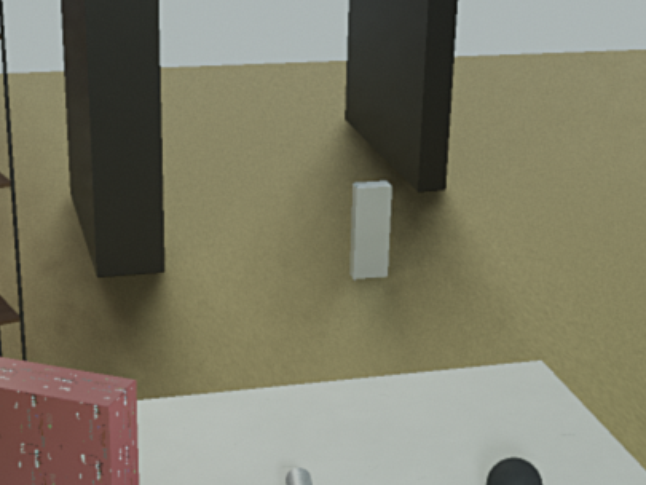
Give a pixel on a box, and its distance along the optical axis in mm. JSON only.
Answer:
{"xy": [48, 476], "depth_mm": 1200}

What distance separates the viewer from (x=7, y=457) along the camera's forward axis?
47.53 inches

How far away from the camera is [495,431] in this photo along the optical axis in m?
1.545

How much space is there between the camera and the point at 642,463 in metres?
2.742

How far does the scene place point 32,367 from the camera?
122.2cm
